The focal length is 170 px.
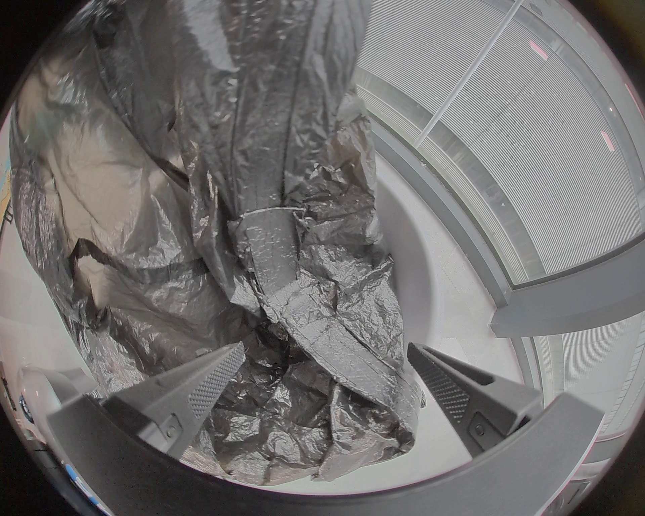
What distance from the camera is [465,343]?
0.356 meters

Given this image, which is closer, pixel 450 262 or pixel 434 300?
pixel 434 300

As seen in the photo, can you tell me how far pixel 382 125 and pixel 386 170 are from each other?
0.597ft

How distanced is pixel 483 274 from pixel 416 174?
0.367 m

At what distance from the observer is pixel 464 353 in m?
0.347

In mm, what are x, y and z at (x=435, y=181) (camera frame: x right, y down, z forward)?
(343, -232, 445)

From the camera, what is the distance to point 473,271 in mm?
432

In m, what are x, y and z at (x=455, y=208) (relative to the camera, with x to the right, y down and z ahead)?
(0.390, -0.147, 0.427)

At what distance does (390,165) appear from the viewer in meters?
0.486

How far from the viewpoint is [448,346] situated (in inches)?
13.58

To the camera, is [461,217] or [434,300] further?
[461,217]

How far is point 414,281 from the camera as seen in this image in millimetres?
120

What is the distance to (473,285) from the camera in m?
0.416

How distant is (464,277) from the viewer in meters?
0.416

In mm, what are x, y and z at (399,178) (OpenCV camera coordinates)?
(237, -243, 476)

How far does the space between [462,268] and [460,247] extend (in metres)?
0.066

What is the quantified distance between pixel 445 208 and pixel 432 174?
0.393 ft

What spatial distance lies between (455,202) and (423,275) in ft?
1.632

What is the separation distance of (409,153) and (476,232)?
32.3cm

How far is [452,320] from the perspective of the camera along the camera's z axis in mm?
369
